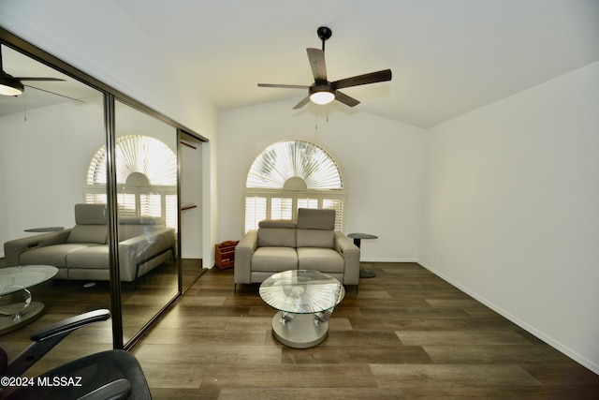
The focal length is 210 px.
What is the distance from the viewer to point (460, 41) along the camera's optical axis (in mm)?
1820

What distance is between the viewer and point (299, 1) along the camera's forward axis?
1.60 meters

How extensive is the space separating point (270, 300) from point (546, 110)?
3139mm

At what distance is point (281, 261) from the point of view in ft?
9.00

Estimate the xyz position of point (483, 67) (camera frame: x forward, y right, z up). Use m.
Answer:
(2.07, 1.77, 1.27)

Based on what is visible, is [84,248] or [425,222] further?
[425,222]

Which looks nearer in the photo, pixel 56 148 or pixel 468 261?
pixel 56 148

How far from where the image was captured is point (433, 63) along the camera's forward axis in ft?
7.11

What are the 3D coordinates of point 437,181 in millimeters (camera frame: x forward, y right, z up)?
(3543, 2279, 309)

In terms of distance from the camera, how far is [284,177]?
389cm

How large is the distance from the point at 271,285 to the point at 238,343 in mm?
556

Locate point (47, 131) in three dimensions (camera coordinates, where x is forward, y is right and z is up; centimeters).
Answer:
(119, -140, 38)

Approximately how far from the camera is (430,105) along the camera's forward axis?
9.95 ft

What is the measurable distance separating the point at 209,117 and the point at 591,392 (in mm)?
4702

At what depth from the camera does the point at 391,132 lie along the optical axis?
389 centimetres

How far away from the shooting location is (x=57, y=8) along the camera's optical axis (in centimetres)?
112

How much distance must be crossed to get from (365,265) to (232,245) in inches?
92.8

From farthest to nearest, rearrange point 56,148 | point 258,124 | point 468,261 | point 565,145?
point 258,124
point 468,261
point 565,145
point 56,148

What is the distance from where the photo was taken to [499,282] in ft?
8.09

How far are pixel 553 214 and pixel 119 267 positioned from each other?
3.78 m

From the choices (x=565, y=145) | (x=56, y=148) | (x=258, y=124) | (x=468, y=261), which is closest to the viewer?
(x=56, y=148)

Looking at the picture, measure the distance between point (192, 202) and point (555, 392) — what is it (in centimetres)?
423

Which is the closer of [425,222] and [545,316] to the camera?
[545,316]
